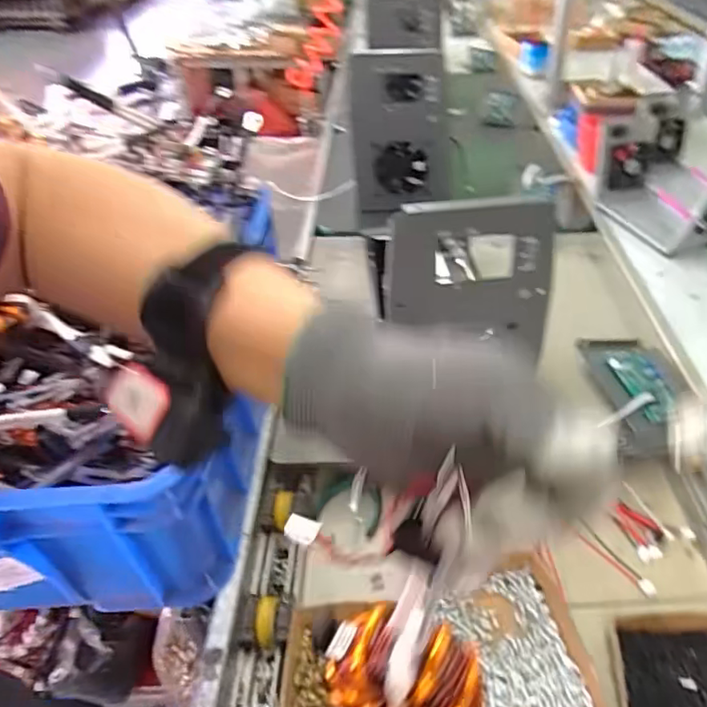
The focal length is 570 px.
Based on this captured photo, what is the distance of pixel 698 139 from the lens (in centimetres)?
153.9

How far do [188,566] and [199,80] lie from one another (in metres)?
2.282

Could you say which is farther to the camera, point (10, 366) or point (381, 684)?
point (10, 366)

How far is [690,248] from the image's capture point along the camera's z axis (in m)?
1.078

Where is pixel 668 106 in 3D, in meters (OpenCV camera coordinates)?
(0.754, -0.590, 1.306)

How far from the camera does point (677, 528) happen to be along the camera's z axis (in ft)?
2.263

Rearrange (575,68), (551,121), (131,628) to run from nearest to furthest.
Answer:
(131,628) → (551,121) → (575,68)

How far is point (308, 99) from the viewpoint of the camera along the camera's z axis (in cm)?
257.0

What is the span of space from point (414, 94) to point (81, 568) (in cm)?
95.3

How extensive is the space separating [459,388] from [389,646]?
0.490 feet

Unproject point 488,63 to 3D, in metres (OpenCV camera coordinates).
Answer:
(0.512, -1.072, 2.132)

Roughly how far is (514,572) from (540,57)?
73.30 inches

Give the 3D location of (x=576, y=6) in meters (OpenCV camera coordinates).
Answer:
(0.876, -1.346, 2.195)

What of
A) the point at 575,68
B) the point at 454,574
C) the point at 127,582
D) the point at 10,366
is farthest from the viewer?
the point at 575,68

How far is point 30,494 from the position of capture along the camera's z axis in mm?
504

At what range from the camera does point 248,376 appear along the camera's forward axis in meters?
0.270

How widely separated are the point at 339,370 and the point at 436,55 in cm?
101.5

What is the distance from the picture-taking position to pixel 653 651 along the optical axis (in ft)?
1.859

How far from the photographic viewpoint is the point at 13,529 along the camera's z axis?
0.521 metres

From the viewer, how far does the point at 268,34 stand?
2339mm

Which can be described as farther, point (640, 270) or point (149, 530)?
point (640, 270)

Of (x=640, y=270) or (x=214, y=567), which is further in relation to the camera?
(x=640, y=270)

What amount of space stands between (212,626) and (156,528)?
0.463 ft
